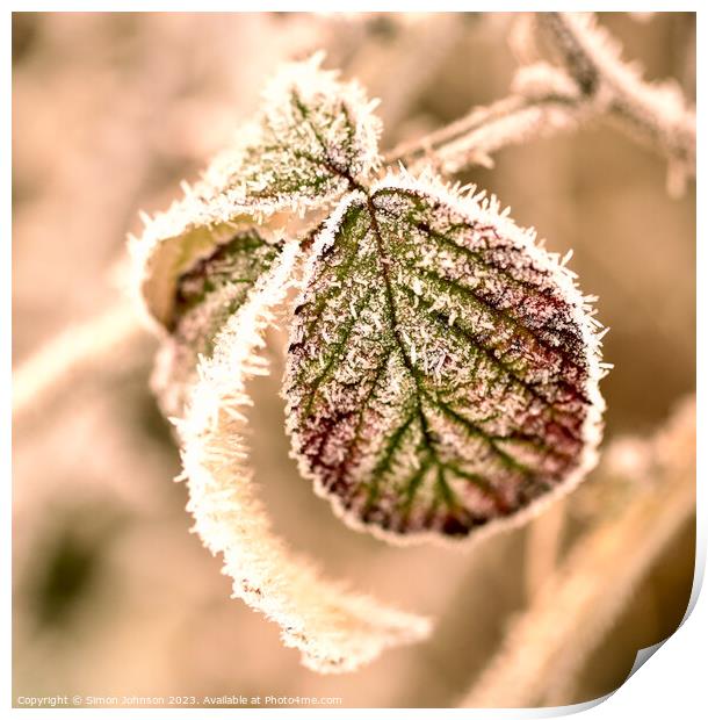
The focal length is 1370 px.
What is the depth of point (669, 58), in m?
0.213
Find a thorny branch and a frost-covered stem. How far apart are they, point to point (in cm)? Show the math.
Thorny branch: at (565, 106), depth: about 18.0 cm
Frost-covered stem: at (594, 576), depth: about 21.6 cm
Difference in the image plane: about 6.8 cm
Depth difference = 21.6 - 18.0 = 3.6 cm
Distance = sqrt(difference in the image plane^2 + depth difference^2) = sqrt(6.8^2 + 3.6^2) = 7.7 cm
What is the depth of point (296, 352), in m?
0.149
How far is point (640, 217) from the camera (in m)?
0.250
